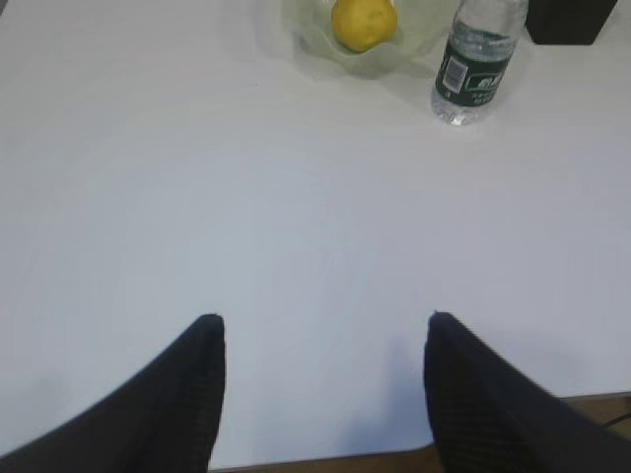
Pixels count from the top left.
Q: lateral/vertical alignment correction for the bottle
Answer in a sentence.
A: To aim the arm at the bottle, jog it 0.141 m right and 0.077 m up.
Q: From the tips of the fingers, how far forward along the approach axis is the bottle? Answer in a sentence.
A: Projected onto the approach axis, the distance from the fingertips to the bottle comes to 0.345 m.
